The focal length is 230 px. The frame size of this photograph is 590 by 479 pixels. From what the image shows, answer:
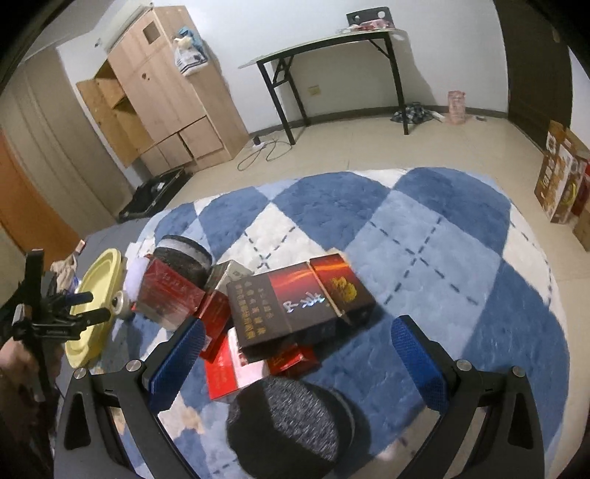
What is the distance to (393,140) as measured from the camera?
128.5cm

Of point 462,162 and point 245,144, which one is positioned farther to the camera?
point 245,144

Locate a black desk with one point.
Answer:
(332,42)

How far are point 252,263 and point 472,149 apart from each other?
152.9 centimetres

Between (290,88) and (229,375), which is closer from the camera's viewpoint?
(229,375)

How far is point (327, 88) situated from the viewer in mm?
1536

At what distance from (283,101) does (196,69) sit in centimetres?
83.0

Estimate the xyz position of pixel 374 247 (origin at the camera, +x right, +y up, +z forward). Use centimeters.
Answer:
(7.0, 0.4, 20.0)

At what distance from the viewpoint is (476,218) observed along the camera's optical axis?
17.1 centimetres

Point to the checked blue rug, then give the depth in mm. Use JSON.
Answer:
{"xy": [443, 240], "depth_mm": 175}

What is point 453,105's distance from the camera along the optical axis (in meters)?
1.107

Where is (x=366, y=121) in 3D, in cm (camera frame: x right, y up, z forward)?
(54.5, 104.1, 155.7)

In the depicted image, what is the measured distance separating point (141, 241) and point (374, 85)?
189.8 centimetres

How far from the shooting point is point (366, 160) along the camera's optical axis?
122.6 centimetres

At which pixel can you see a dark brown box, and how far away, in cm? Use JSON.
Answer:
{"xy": [299, 302], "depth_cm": 14.8}

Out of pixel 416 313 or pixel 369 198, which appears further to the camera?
pixel 369 198

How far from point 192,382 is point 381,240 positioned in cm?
23.8

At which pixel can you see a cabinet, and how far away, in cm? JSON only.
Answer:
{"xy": [162, 92], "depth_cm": 130.3}

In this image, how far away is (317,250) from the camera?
224mm

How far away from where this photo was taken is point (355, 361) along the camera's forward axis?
5.86 inches

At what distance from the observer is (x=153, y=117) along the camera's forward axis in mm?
1508
